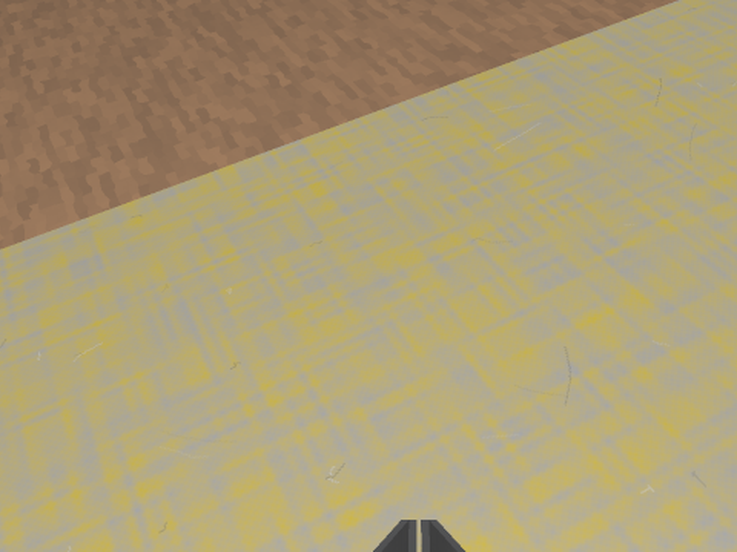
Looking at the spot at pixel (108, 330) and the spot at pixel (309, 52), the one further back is the spot at pixel (309, 52).
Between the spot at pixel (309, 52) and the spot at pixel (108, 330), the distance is 2.16 m.
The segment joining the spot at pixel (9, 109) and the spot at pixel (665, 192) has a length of 2.34 m.
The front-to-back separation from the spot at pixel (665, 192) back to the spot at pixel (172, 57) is 2.11 m.
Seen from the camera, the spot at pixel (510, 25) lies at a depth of 2.28 m.
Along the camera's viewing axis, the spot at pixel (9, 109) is 2.27 m out.
